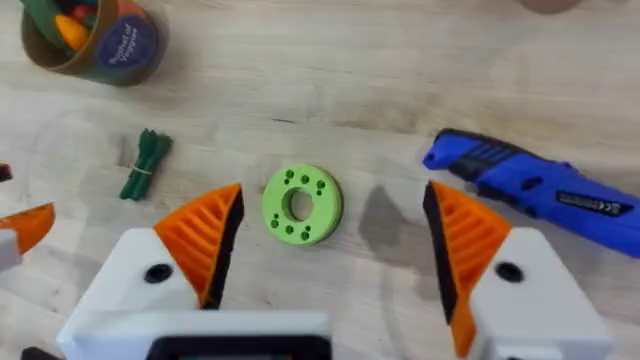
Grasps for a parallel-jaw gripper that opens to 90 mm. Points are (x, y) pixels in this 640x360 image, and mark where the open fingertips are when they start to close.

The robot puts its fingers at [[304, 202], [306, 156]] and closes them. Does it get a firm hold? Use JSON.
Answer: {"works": true}

